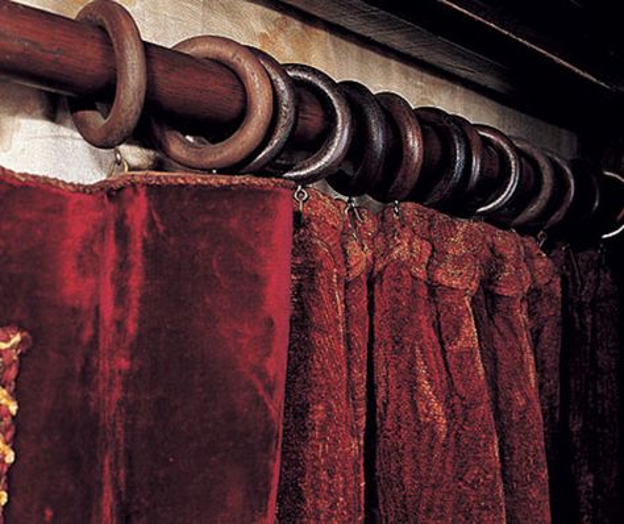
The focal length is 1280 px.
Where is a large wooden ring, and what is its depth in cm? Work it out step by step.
Pixel: (249, 121)
Endpoints: (202, 169), (244, 46)
Apparent size = sqrt((244 - 202)**2 + (169 - 46)**2) = 130 px
Actual size ~ 8.2 cm
Depth = focal length * actual size / apparent size = 1280 * 8.2 / 130 = 80.7 cm
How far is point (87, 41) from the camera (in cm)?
75.1
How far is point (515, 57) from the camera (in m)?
1.08
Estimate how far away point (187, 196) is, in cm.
78.3
